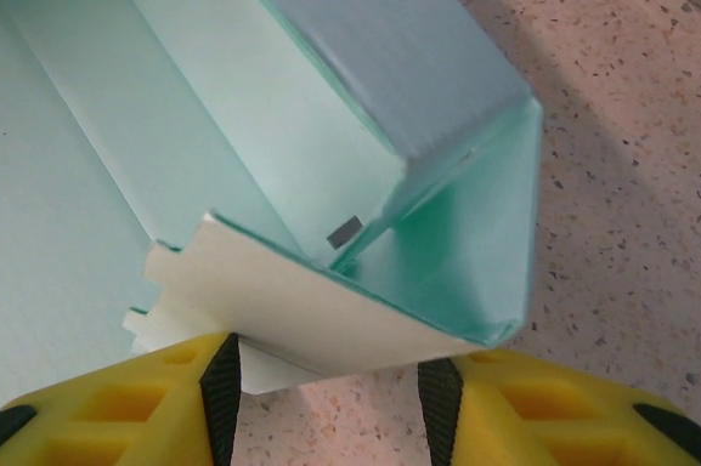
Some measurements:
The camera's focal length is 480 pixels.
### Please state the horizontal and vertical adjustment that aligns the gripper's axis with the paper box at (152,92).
left: 6.5 centimeters / up: 2.3 centimeters

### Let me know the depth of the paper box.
17.5 centimeters

